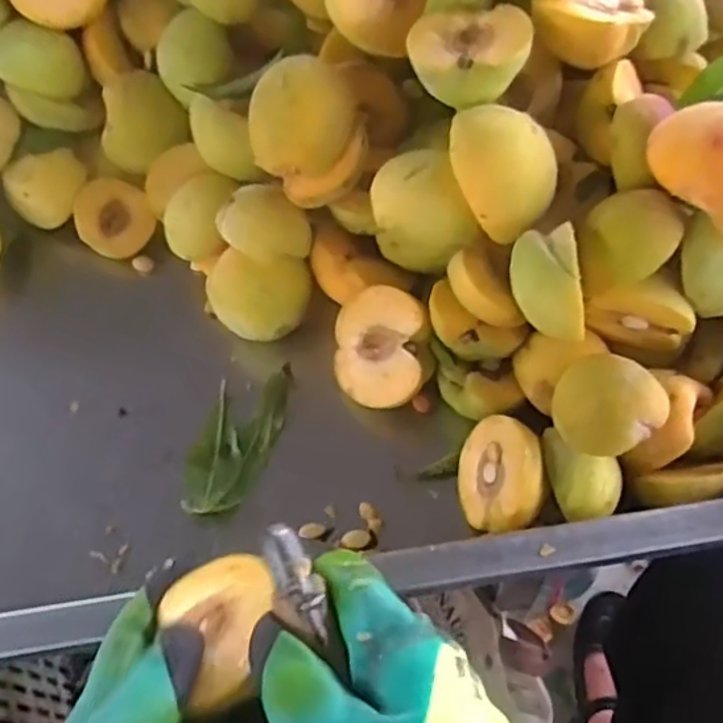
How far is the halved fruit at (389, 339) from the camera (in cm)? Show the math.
Endpoints: (383, 285), (383, 410)
Real size ≈ 7.6 cm
Apparent size = 410 - 285 = 125 px
Focal length ≈ 750 px
Depth = focal length × real size / apparent size = 750 × 7.6 / 125 = 45.6 cm
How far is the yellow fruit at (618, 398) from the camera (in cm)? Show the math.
Endpoints: (551, 404), (670, 404)
Real size ≈ 6.2 cm
Apparent size = 670 - 551 = 119 px
Depth = focal length × real size / apparent size = 750 × 6.2 / 119 = 39.1 cm
